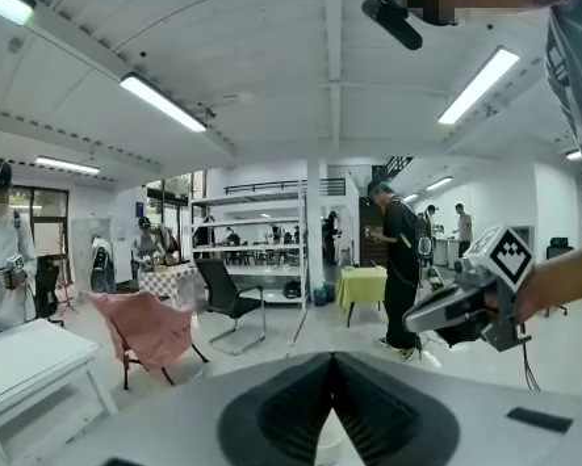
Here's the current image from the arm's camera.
Estimate the distance from the camera to the spot at pixel (410, 105). Give it in centimetres. Round it. Don't use digits.
two hundred fifteen centimetres
Which is further into the scene, the spot at pixel (367, 151) or the spot at pixel (185, 124)?
the spot at pixel (367, 151)
Depth reading at the spot at pixel (389, 91) (centimetres)? Round it. Don't use digits.
one hundred ninety-eight centimetres
For this image, determine the depth of the spot at pixel (489, 244). Give it in centimetres. Round it. Don't use digits.
sixteen centimetres
Work out which of the spot at pixel (174, 122) and the spot at pixel (355, 299) is closer to the camera.
the spot at pixel (355, 299)
